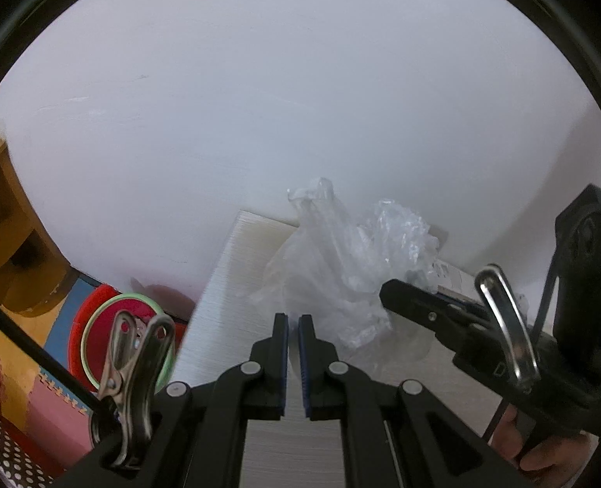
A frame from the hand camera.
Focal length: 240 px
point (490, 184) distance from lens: 24 centimetres
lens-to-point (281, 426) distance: 17 centimetres
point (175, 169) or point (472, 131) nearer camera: Point (472, 131)
